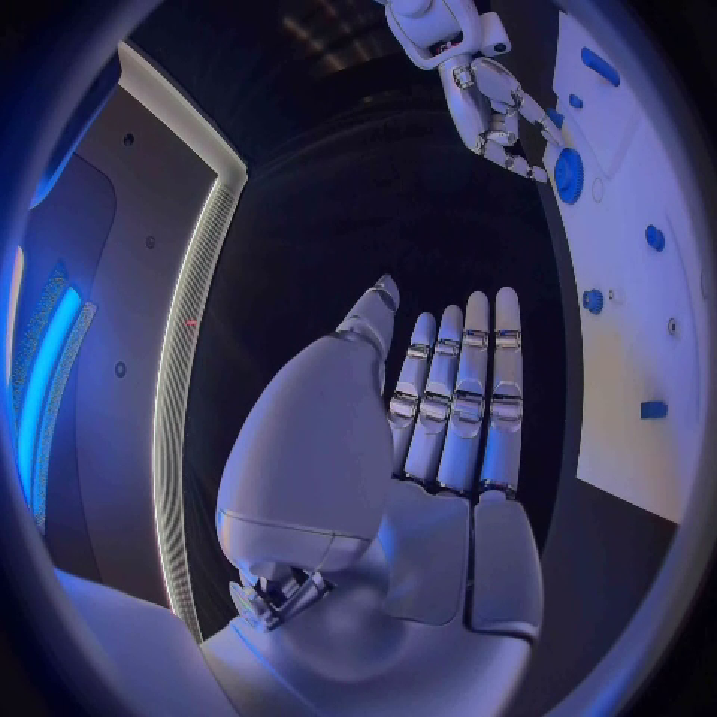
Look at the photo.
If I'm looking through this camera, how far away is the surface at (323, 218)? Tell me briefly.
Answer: The depth is 744 millimeters.
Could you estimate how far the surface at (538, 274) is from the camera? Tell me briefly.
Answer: Depth: 388 millimeters.
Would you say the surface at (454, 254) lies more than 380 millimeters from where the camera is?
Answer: Yes.
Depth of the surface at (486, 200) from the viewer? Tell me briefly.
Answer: The depth is 479 millimeters.
